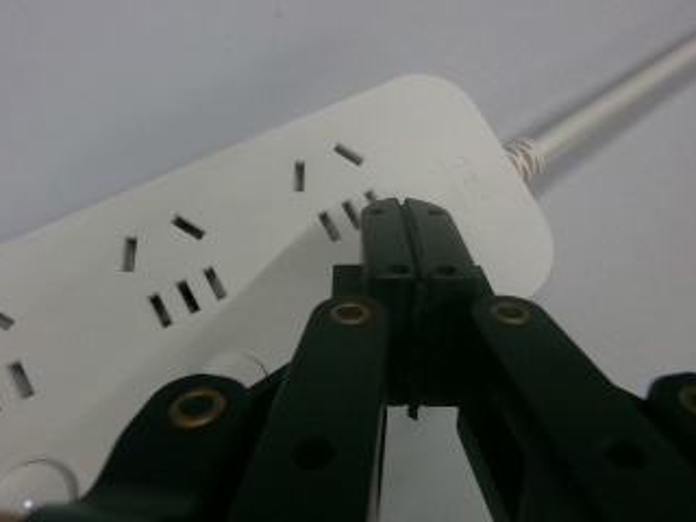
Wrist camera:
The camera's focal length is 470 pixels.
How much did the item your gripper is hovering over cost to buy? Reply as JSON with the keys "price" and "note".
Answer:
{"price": null, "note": "The photo doesn't show what it cost, so I can't tell."}
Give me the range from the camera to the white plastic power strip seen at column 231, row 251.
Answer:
In camera coordinates, the white plastic power strip seen at column 231, row 251 has a depth of 111 millimeters.
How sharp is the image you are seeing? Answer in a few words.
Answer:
Slightly soft and grainy
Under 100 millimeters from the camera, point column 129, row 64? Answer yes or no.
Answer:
No.
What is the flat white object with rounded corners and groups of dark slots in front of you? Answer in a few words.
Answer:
A power strip
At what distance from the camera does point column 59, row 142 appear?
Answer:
Measured from the camera, point column 59, row 142 is 144 millimeters away.
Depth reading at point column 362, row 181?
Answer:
The distance between the camera and point column 362, row 181 comes out to 119 millimeters.
